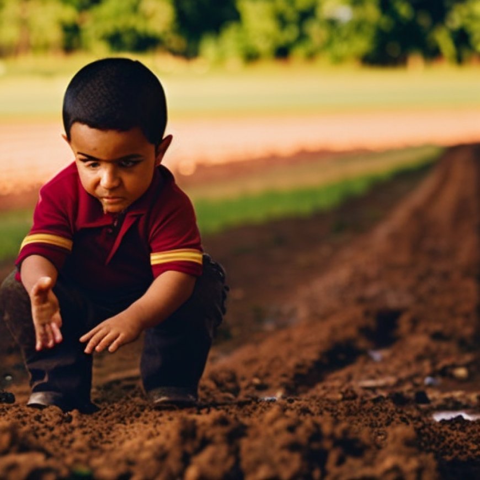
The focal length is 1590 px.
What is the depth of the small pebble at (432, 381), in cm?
714.9
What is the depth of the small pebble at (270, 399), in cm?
505.9
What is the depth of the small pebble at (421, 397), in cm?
636.9
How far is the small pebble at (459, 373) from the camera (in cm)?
740.1
